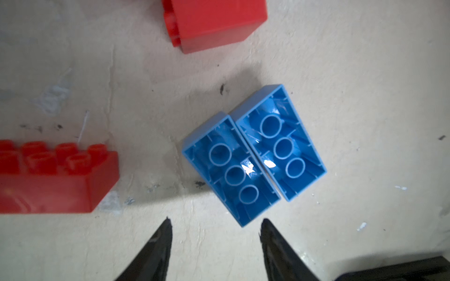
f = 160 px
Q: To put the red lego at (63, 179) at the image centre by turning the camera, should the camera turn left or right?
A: Left.
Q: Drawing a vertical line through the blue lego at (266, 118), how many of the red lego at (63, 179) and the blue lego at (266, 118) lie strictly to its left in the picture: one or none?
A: One.
